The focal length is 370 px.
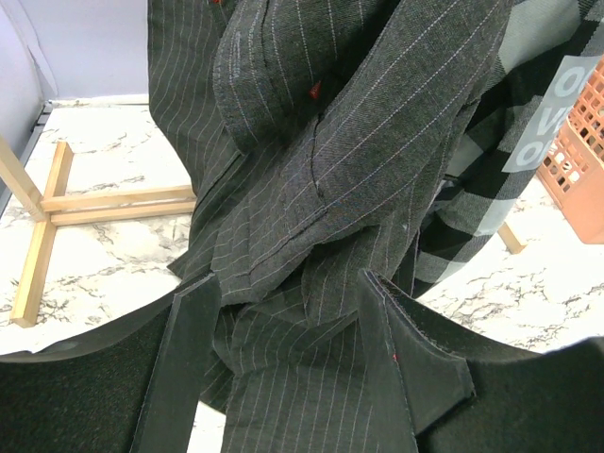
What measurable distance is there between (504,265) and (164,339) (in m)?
0.494

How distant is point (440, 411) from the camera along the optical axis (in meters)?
0.061

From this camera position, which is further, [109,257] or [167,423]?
[109,257]

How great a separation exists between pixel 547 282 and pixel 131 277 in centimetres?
51.7

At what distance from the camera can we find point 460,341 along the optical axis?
0.076 m

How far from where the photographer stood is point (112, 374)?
0.213ft

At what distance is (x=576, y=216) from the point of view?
20.86 inches

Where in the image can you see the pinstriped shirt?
(311, 170)

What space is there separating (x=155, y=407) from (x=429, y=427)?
0.059 m

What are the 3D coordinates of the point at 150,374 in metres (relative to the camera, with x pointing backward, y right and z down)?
(-0.081, -0.034, 0.031)

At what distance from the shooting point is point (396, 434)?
0.089 metres

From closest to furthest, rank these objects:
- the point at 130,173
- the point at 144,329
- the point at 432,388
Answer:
the point at 432,388 → the point at 144,329 → the point at 130,173

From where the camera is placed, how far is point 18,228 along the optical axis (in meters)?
0.453

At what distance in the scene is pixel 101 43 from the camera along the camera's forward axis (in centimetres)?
57.2

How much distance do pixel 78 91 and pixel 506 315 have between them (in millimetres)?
741

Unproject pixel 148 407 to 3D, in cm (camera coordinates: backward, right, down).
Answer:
(-8.0, -3.4, 3.8)

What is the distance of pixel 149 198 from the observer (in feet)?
1.515

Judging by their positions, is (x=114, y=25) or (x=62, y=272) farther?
(x=114, y=25)
